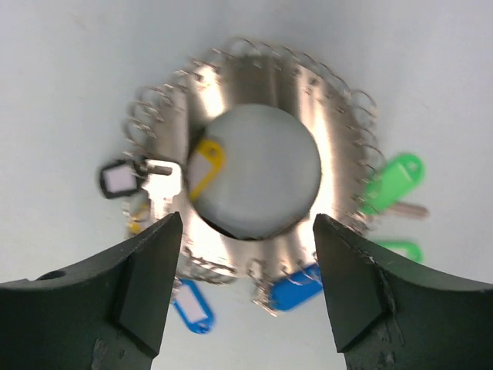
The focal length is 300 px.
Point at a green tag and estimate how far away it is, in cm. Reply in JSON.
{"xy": [403, 173], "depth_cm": 19.6}
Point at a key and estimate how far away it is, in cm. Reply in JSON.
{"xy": [162, 185], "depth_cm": 20.2}
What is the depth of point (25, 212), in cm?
21.3
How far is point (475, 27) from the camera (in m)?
0.177
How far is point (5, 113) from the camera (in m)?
0.199
